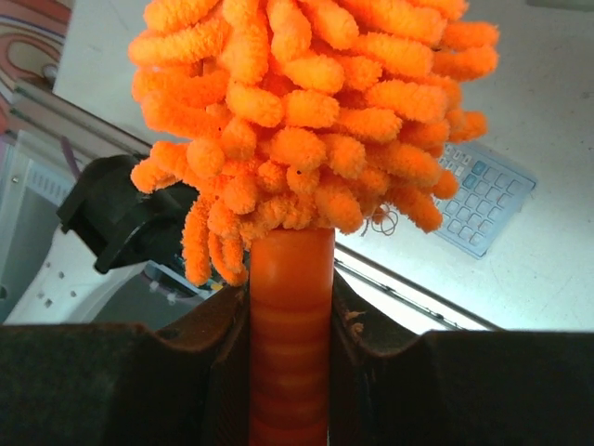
In the actual world, the calculator at [483, 199] is how far from pixel [335, 172], in mm? Format: JSON
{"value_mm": 269}

Give an estimate of the distance between pixel [216, 55] and pixel [158, 136]. Give it in mm. Format: JSON
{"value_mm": 367}

Next, the distance between pixel [414, 197] and pixel [324, 402]. Give it in mm. Format: JSON
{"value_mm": 67}

Determine the distance from pixel [232, 411] to pixel [560, 280]. Give it in mm. Format: JSON
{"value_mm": 328}

Next: the calculator at [483, 199] or pixel [232, 411], which is closer to the camera? Format: JSON
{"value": "pixel [232, 411]"}

Which is nearer to the camera, would you say: pixel [335, 172] or pixel [158, 136]? Format: JSON
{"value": "pixel [335, 172]"}

